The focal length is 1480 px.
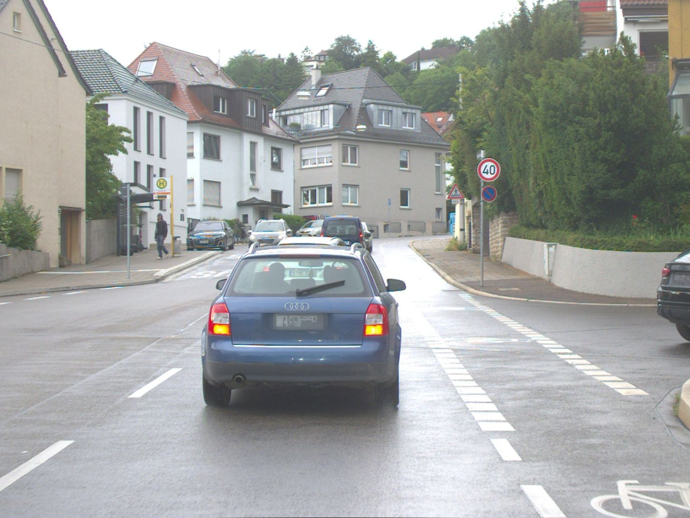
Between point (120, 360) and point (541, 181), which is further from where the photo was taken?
point (541, 181)

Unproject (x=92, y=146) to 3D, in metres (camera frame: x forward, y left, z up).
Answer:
(58.48, 10.01, 4.41)

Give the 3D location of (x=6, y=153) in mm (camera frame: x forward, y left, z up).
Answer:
(49760, 11436, 3514)

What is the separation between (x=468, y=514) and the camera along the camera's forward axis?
827 cm

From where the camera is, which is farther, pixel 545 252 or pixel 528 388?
pixel 545 252

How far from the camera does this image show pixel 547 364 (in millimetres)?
17994

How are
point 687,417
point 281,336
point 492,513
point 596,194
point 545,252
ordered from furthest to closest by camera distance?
point 545,252, point 596,194, point 687,417, point 281,336, point 492,513

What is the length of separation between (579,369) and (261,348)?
256 inches

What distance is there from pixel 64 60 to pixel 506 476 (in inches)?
1793

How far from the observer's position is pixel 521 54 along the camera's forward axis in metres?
50.4

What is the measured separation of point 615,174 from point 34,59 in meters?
23.6

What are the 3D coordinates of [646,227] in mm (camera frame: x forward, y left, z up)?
(36585, -7455, 778)

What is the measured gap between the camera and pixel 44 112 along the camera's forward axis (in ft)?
170

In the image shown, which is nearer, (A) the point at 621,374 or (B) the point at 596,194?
(A) the point at 621,374

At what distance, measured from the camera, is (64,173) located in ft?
173

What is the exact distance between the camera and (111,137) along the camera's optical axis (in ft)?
212

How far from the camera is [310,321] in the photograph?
11838 mm

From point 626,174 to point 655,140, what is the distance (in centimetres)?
108

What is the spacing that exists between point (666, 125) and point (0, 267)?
2090 centimetres

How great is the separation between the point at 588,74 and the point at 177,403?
26.4m

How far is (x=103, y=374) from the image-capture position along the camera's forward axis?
16.5 m

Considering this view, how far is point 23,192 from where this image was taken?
5091 centimetres

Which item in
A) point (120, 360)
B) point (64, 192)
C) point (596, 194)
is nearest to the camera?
point (120, 360)
